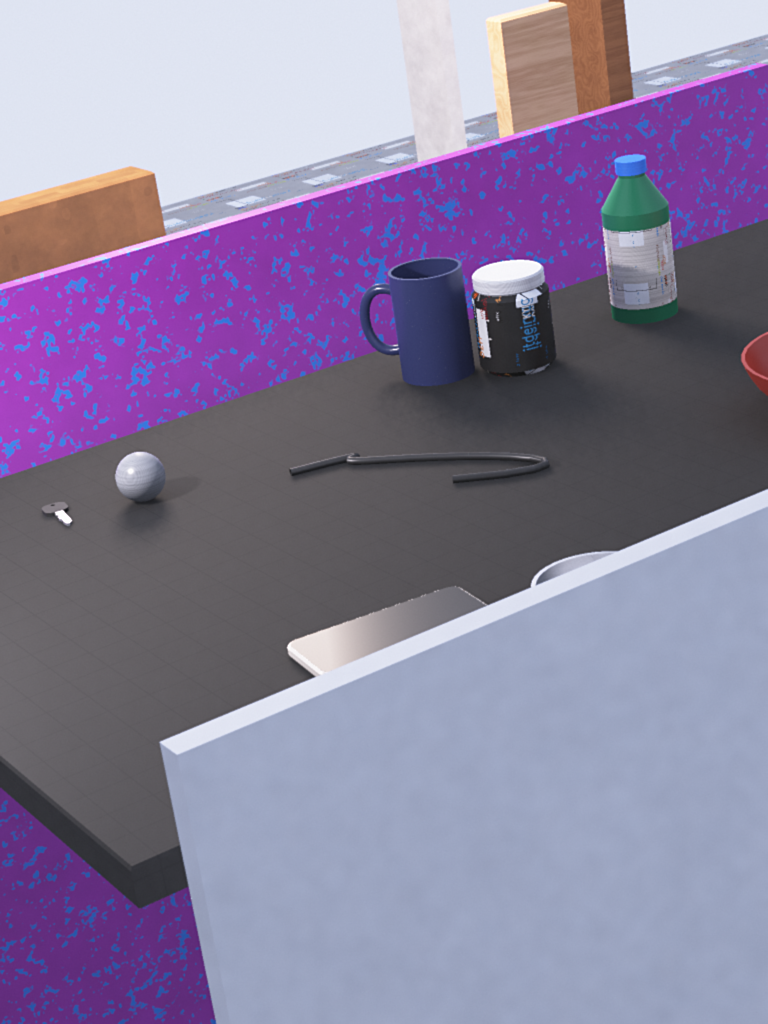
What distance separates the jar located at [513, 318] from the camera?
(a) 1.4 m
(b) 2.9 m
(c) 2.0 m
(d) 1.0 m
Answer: (c)
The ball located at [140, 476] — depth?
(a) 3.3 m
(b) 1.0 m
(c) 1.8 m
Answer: (c)
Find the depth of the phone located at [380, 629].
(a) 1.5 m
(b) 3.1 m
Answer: (a)
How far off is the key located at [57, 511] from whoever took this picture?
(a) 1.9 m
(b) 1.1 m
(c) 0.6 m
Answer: (a)
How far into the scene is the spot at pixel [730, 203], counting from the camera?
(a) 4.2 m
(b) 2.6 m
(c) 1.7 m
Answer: (b)
